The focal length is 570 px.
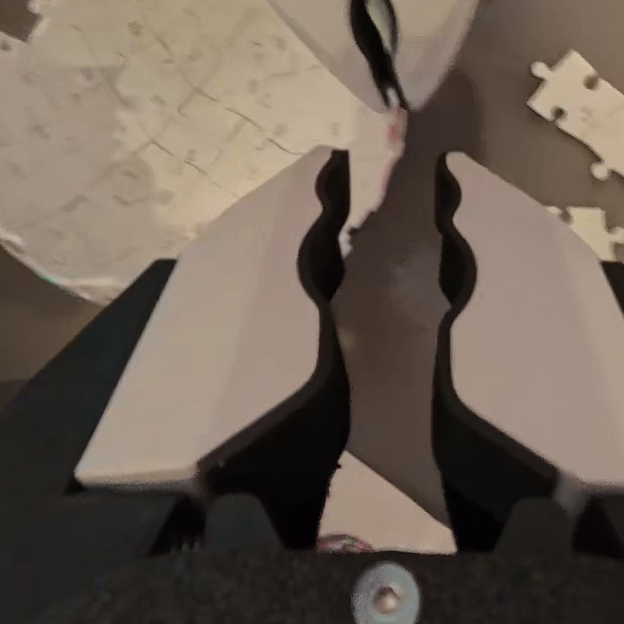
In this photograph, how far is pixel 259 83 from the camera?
0.751ft

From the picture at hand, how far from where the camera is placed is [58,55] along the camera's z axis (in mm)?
201

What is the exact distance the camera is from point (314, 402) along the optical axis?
7.4 centimetres

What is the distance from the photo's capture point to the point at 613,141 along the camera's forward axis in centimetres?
19.7

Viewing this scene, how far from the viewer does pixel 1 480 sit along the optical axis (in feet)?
0.235

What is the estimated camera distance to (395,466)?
0.764ft

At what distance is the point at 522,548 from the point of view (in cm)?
5.9

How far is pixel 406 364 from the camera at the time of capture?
230 millimetres

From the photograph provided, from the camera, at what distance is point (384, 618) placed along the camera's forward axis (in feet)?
0.191
